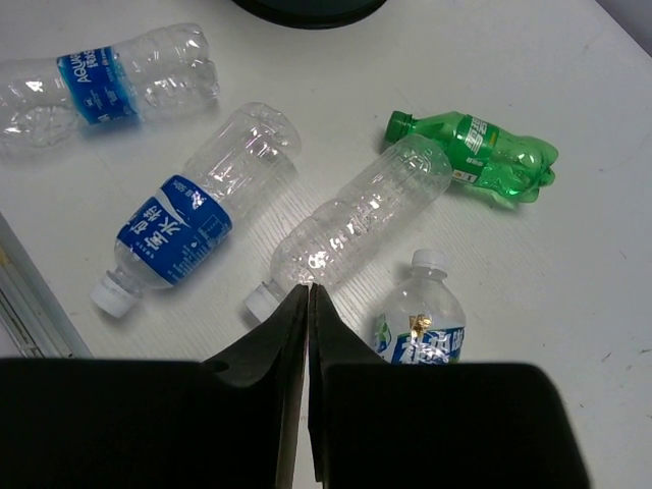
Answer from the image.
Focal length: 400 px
Quick one: depth of the white cap near 109,295? (Unit: cm)
29.3 centimeters

The white cap near 109,295 — how wide is it in reality? (Unit: cm)
2.1 centimeters

In this picture, how far from the camera is the green bottle? (Unit: cm)
36.3 centimeters

How long would the white cap near 109,295 be if I held it up to a ruler? (Unit: cm)
2.9 centimeters

